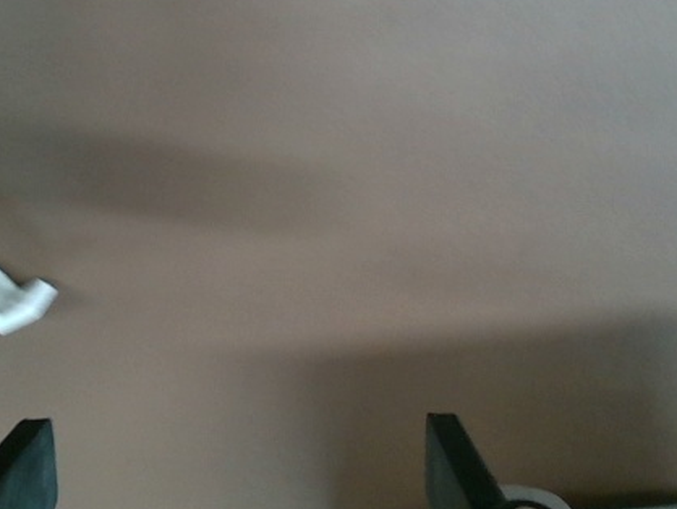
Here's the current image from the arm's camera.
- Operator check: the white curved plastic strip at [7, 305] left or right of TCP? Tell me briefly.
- The white curved plastic strip at [7, 305] is positioned to the gripper's left.
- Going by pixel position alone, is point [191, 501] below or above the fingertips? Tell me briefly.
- In the photo, point [191, 501] is below the fingertips.
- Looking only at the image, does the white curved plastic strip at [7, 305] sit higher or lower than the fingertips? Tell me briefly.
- The white curved plastic strip at [7, 305] is higher in the image.
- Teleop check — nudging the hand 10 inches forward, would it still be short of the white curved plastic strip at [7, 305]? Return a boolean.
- false
